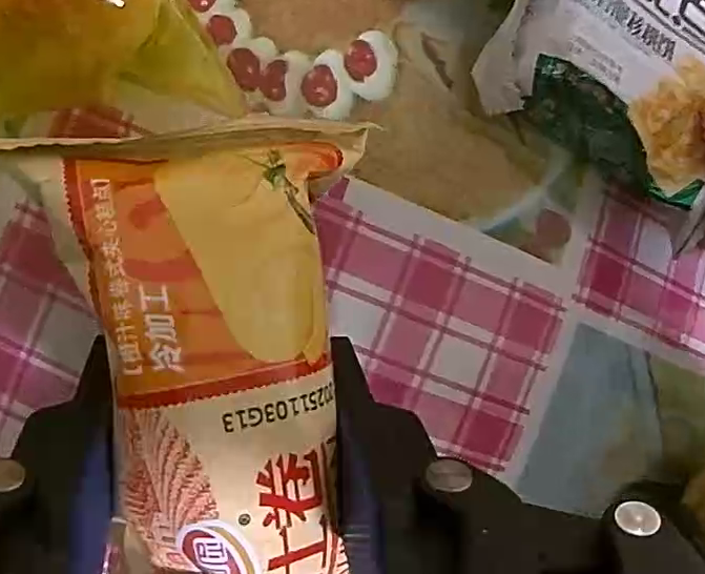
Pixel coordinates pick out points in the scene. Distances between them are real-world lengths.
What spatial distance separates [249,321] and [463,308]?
0.067 m

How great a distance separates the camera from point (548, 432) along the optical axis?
0.490ft

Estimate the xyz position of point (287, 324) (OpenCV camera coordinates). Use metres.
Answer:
(-0.009, 0.005, 0.092)

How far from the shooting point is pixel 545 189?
149 millimetres

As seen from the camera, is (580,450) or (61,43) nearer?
(61,43)

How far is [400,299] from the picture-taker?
0.140 m

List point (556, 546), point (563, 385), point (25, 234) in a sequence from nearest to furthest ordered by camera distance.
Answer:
point (556, 546), point (25, 234), point (563, 385)

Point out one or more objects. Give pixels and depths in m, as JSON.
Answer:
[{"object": "pink checked tablecloth", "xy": [430, 289], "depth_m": 0.142}, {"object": "green-white packet", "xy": [629, 58], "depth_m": 0.125}, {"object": "orange-and-cream snack packet", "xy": [220, 310], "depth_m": 0.088}]

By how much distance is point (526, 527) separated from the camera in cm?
7.6

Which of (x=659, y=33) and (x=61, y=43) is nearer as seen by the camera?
(x=61, y=43)

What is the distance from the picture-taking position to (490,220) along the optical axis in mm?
145

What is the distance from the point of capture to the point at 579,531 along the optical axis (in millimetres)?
81

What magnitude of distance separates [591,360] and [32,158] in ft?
0.430

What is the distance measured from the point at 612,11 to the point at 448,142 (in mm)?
49

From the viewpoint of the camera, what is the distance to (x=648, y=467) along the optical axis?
158mm

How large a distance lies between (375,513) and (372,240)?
0.231 ft

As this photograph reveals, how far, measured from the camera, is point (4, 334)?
12.0 cm

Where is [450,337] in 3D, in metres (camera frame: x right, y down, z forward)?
(0.022, 0.012, 0.143)
